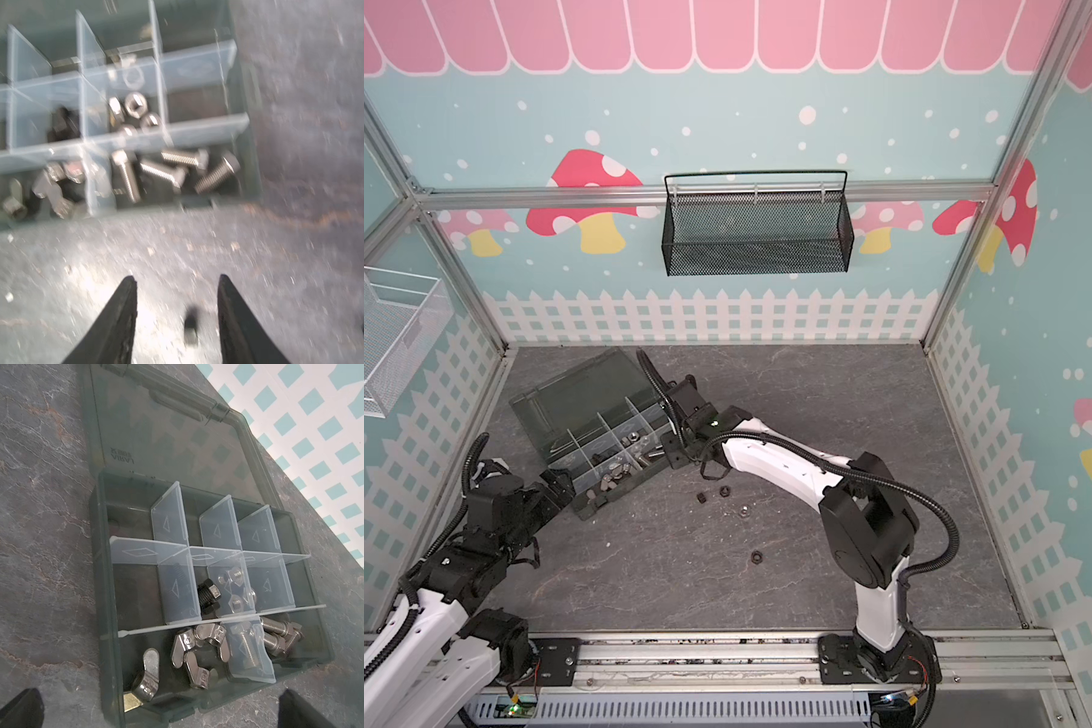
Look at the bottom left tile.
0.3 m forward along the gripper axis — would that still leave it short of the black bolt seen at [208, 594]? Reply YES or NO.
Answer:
NO
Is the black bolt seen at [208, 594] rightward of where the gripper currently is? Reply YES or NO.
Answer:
YES
